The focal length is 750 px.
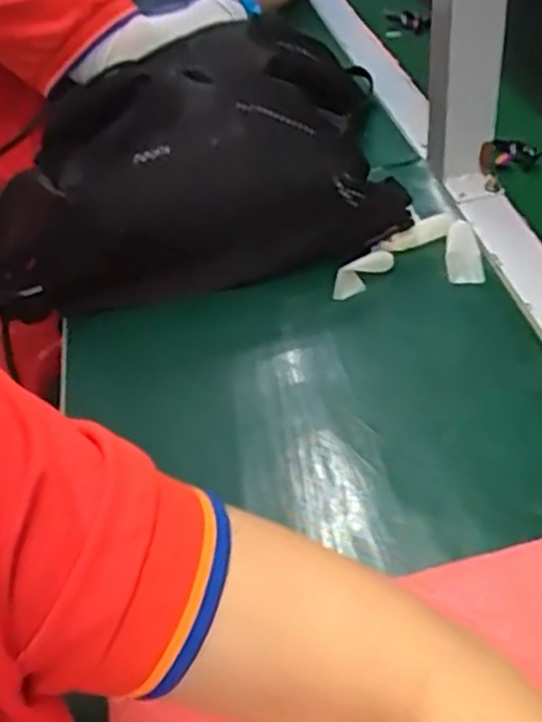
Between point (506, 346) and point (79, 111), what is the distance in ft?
1.752

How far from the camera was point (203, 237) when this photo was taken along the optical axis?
52.6 centimetres

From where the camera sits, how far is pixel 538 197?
2.036 ft

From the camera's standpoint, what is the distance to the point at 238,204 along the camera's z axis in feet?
1.742

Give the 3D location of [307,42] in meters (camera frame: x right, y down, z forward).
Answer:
(0.032, -0.281, 0.667)

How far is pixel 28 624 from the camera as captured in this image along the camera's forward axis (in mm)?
206

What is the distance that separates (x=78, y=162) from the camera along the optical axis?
560 mm

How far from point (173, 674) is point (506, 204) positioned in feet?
1.548

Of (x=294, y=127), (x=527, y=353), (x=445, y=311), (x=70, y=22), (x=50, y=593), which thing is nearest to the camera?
(x=50, y=593)

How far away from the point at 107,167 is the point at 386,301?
0.224 metres

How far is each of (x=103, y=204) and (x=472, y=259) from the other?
0.261m

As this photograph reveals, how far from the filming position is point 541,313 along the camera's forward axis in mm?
483

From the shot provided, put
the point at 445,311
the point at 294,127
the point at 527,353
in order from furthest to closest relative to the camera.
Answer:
the point at 294,127
the point at 445,311
the point at 527,353

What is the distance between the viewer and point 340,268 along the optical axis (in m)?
0.520

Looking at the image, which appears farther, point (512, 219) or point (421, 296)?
point (512, 219)

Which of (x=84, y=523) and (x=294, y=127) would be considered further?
(x=294, y=127)

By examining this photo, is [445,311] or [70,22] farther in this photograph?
[70,22]

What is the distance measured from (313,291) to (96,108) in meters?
0.382

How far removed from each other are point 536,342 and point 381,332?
0.100m

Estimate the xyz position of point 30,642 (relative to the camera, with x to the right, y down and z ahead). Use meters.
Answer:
(-0.066, 0.077, 0.206)

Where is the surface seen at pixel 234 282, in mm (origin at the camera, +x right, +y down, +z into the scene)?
(-25, -55, 524)

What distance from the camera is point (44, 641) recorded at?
20.7 centimetres

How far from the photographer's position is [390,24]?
0.914m
